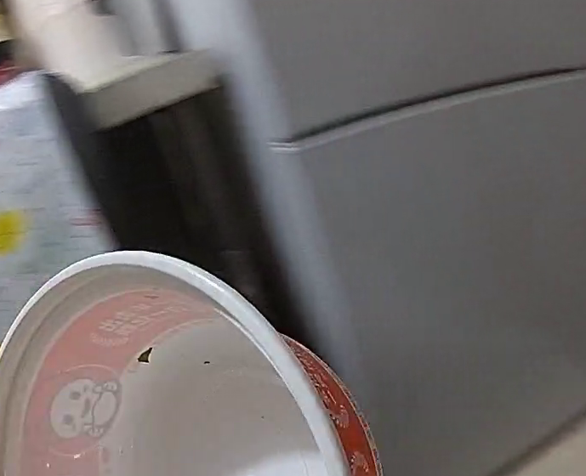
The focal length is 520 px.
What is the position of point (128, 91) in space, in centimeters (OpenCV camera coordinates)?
(-19.1, -17.9, 57.7)

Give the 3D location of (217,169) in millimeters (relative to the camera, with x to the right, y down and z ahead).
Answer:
(-96, -89, 662)

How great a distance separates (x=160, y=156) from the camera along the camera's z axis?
2.151 ft

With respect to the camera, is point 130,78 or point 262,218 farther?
point 262,218

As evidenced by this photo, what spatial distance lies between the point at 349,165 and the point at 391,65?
11.8 centimetres

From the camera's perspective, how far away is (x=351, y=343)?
0.587 metres

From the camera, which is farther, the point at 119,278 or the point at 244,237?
the point at 244,237

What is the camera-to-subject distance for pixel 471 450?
706mm

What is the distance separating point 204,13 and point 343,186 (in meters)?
0.283

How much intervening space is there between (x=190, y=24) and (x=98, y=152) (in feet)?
0.897

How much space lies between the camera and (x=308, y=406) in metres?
0.098

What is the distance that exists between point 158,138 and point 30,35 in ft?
1.114

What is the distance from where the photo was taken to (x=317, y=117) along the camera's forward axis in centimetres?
51.7

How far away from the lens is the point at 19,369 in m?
0.158

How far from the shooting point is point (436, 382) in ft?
2.122

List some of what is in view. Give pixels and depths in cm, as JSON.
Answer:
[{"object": "white instant-noodle bowl", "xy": [172, 442], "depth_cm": 16.9}]

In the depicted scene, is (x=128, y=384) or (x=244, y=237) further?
(x=244, y=237)

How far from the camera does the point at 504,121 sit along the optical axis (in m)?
0.589
